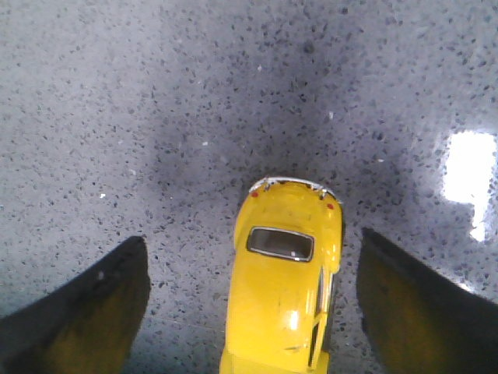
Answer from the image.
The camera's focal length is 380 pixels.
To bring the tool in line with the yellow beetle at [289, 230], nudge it right.
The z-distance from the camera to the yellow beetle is 14 cm.
